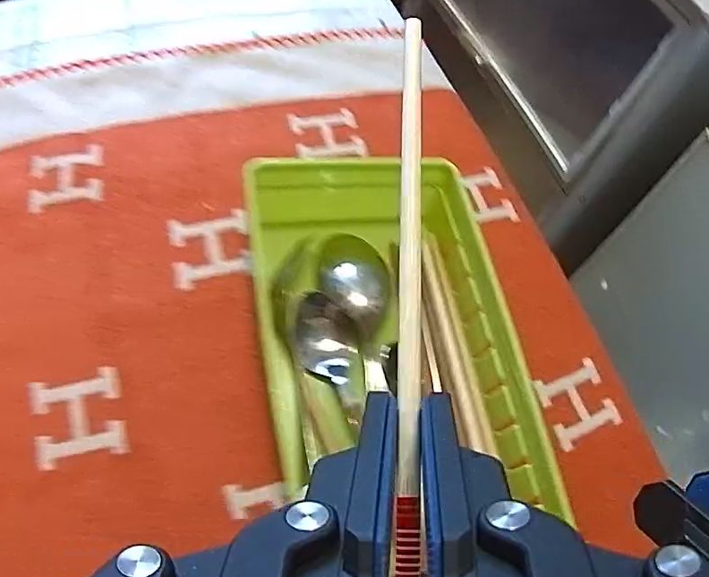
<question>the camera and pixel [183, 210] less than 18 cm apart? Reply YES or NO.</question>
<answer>NO</answer>
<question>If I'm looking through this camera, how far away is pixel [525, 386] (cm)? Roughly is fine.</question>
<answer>approximately 24 cm</answer>
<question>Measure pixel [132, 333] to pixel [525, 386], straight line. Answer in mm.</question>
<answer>approximately 193 mm</answer>
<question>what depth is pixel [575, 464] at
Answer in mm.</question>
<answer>approximately 280 mm</answer>
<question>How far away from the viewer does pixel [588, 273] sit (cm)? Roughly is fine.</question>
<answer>approximately 73 cm</answer>
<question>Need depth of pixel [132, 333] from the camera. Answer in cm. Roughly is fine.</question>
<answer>approximately 26 cm</answer>
